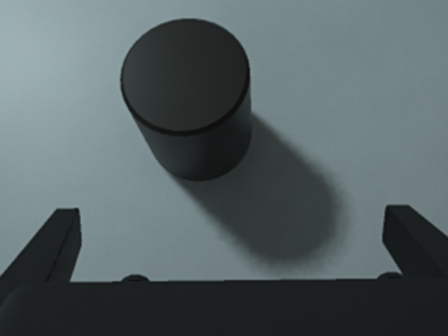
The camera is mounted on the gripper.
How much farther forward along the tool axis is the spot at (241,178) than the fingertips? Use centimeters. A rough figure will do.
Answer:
about 3 centimeters
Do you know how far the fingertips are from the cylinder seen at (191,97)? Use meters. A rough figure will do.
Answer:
about 0.03 meters
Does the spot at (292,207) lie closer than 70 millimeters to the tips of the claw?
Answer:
yep
